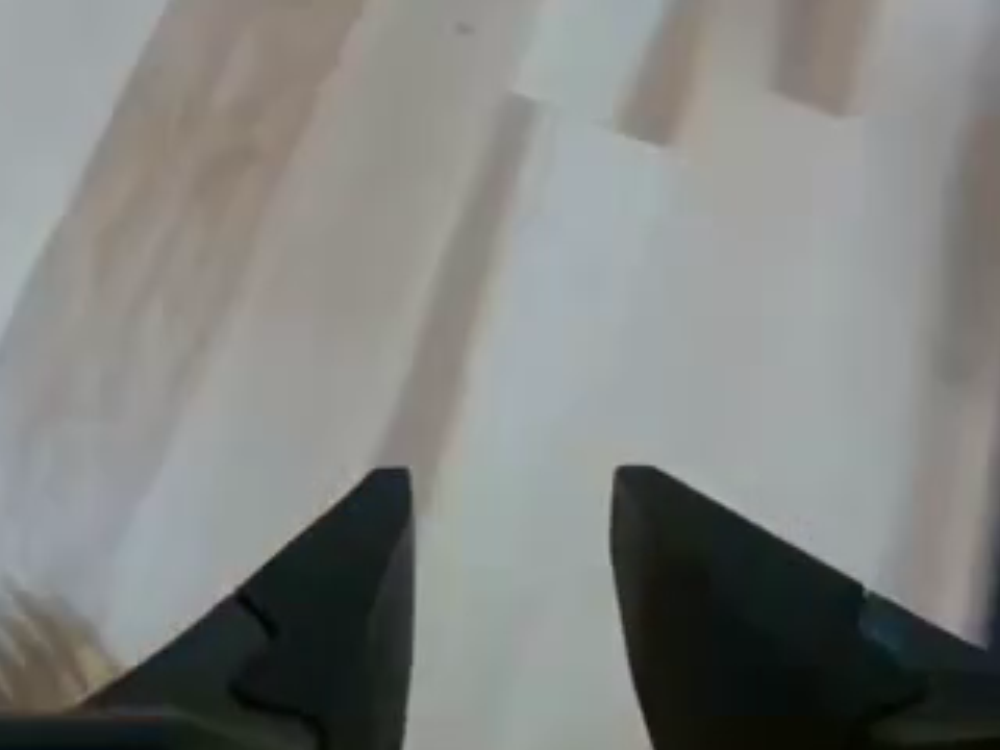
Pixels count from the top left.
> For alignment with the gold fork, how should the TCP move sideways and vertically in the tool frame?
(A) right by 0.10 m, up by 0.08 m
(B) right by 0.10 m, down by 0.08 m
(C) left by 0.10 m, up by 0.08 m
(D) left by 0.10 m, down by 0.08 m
D
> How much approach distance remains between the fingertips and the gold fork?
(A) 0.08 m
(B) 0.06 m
A
